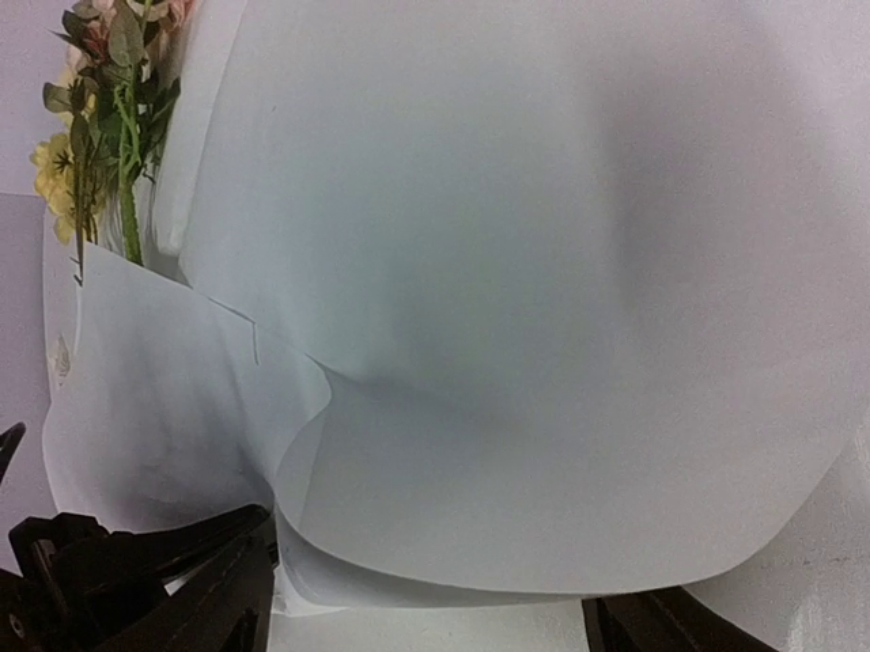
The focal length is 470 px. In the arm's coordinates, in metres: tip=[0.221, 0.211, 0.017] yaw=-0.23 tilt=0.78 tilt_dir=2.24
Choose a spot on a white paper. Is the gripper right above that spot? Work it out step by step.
White paper: at (558, 231)
Spot straight below the gripper: (486, 527)
Gap right in the image ≈ 0.017 m
Gap up in the image ≈ 0.072 m
Image right, in the arm's axes = (cos(yaw), sin(yaw)) = (cos(-0.23), sin(-0.23)) = (0.974, -0.228)
Image up, in the arm's axes = (-sin(yaw), cos(yaw)) = (0.228, 0.974)
Move = gap right × image right + gap up × image up = 0.017 × (0.974, -0.228) + 0.072 × (0.228, 0.974) = (0.033, 0.066) m
Goal = tip + move = (0.221, 0.211) + (0.033, 0.066) = (0.254, 0.277) m
Length of the move = √(0.033² + 0.066²) = 0.074 m
Lined up (within 0.02 m)? 0.074 ≥ 0.02, so no
